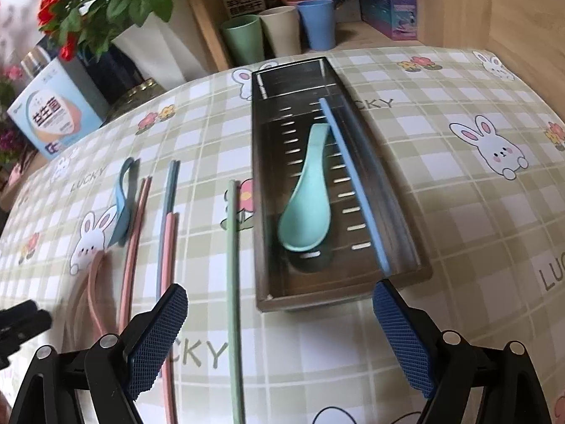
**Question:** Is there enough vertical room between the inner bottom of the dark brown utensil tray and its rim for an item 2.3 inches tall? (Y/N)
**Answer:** N

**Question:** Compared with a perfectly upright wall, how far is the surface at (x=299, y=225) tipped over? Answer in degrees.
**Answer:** 82°

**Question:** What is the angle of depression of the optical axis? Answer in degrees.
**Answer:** 54°

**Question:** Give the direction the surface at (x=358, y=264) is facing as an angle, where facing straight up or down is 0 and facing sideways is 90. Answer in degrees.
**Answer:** 2°

